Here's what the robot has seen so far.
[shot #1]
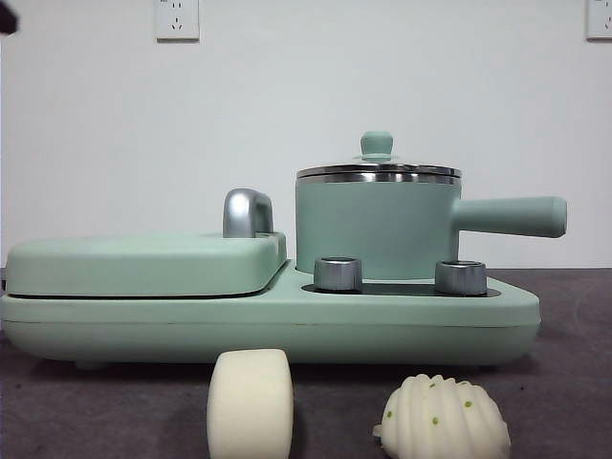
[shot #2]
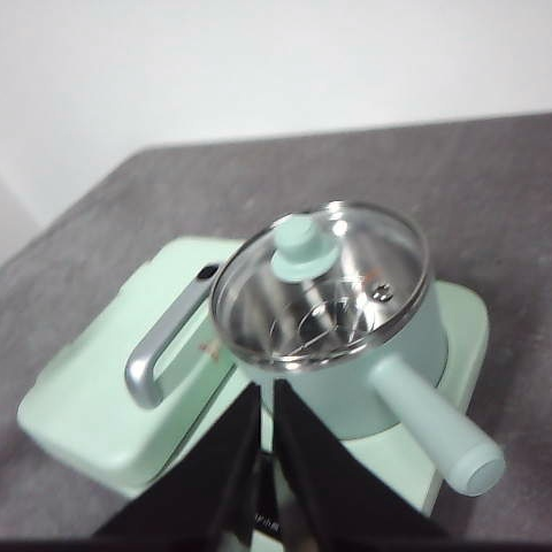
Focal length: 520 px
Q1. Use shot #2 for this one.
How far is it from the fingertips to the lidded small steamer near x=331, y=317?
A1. about 23.6 cm

